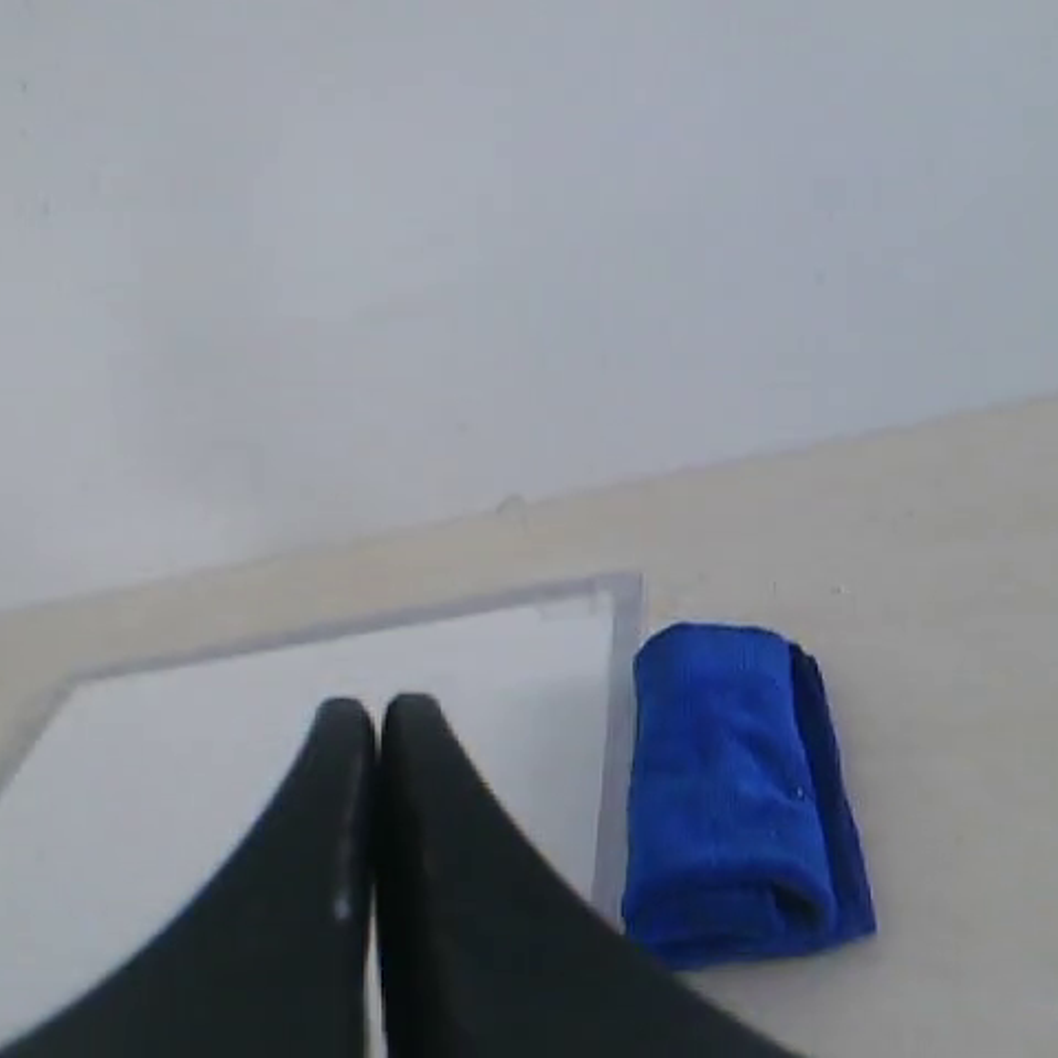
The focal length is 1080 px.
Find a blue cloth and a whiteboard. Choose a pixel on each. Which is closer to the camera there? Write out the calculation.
Blue cloth: pixel (739, 796), depth ~ 40.6 cm
Whiteboard: pixel (236, 752), depth ~ 61.1 cm
Compare the depths: 40.6 < 61.1
Answer: blue cloth
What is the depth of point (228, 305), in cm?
68.2
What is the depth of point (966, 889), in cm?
37.9
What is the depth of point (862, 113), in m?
0.539
